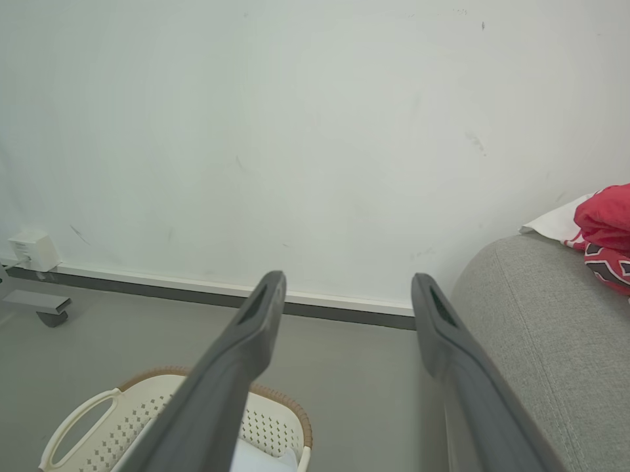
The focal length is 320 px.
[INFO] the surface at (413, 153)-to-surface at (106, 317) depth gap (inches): 11.2
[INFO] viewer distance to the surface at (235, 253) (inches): 29.7
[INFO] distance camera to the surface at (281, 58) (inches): 21.3
